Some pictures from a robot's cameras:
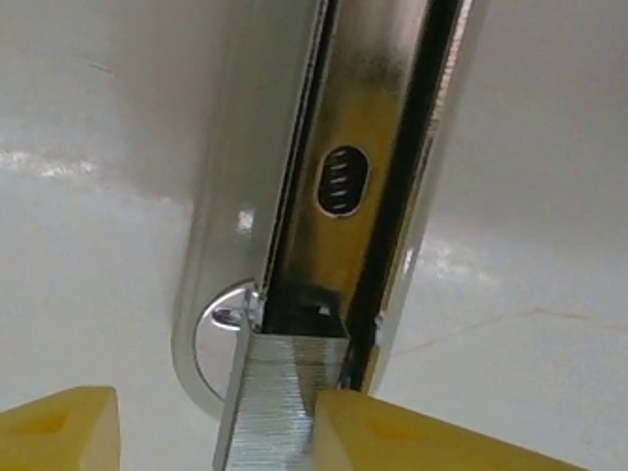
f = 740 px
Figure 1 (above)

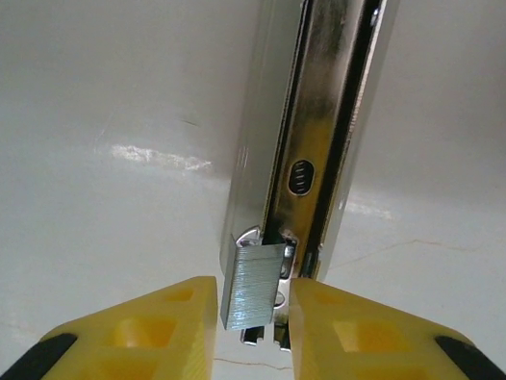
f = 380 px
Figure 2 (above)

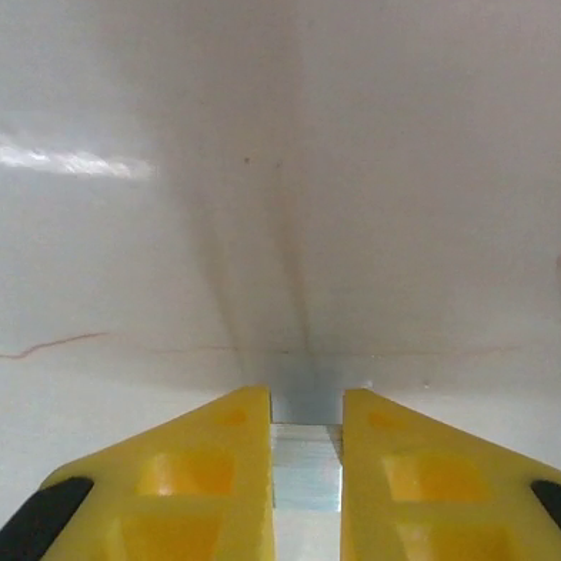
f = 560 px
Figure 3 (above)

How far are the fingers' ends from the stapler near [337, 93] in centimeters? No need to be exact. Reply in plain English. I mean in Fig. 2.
Straight-line range from the fingertips to the stapler near [337, 93]: 5 cm.
